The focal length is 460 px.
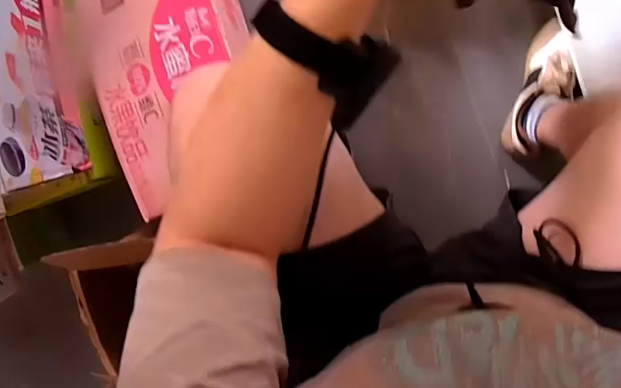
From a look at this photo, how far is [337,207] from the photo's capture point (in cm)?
41.0

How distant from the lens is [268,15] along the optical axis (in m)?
0.272

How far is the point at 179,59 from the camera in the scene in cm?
67.3

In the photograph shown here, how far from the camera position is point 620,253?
0.373 m

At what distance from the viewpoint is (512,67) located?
79.8cm

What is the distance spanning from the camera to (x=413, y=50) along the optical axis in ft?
2.775

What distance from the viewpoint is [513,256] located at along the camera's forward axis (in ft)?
1.533

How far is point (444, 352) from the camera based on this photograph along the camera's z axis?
28.6 centimetres
